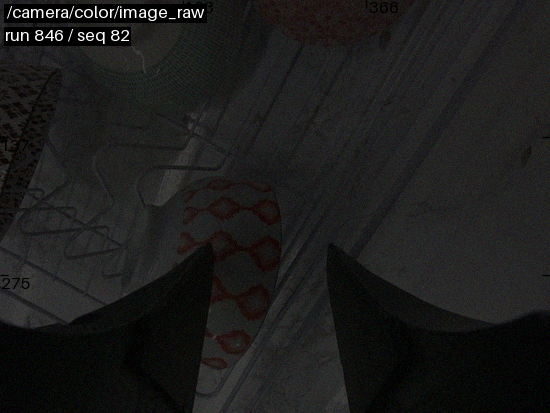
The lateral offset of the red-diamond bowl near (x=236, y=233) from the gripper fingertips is 1.6 centimetres left.
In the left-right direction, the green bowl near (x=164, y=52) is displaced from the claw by 5.6 centimetres left.
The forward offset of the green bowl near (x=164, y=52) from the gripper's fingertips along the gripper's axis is 10.0 centimetres.
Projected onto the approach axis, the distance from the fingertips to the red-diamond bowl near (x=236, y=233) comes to 1.4 centimetres.
